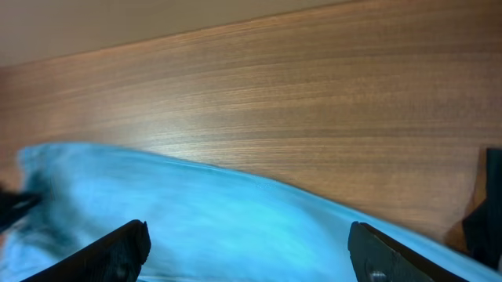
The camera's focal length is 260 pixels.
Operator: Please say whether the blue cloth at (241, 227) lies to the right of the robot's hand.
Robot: No
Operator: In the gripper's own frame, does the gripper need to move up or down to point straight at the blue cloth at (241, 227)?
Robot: Down
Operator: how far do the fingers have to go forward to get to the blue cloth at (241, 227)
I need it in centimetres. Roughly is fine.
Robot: ~23 cm
